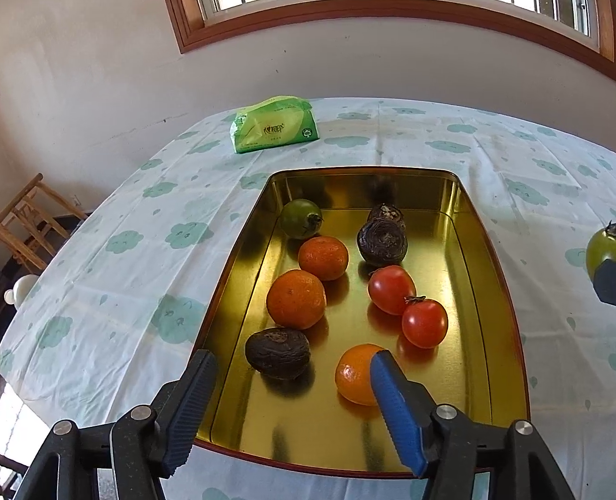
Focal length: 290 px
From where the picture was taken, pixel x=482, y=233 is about 17.8 cm away.
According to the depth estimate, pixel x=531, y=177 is 31.2 cm from the camera.
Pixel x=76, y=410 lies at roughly 15.7 cm from the camera.
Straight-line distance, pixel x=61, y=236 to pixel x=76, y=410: 133.4 cm.
